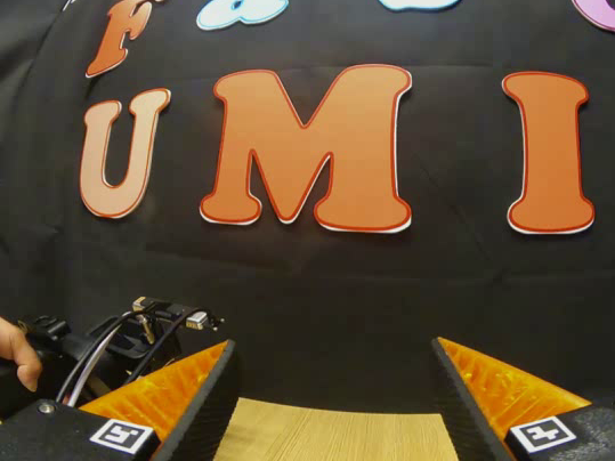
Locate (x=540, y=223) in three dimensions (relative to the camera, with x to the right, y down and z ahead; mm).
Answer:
(339, -3, 458)

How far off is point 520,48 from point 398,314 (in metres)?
0.53

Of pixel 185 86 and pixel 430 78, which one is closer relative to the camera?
pixel 430 78

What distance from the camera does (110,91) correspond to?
738 mm

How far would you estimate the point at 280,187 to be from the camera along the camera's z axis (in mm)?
589

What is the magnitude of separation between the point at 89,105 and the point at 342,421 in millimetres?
958

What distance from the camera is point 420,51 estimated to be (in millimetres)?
517

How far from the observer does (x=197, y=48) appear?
0.66m

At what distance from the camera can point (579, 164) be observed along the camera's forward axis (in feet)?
1.42

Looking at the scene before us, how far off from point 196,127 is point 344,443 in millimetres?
656

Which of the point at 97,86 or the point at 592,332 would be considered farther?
the point at 97,86

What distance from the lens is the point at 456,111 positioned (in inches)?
19.67

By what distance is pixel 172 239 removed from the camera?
656 mm

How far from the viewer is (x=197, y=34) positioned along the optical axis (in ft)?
2.17

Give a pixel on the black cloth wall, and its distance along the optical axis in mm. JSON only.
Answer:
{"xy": [329, 305], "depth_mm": 562}

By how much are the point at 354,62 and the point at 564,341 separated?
0.63 metres

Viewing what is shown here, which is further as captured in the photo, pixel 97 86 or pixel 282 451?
pixel 97 86

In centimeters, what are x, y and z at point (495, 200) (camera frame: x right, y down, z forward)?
(27.5, -4.5, 48.4)
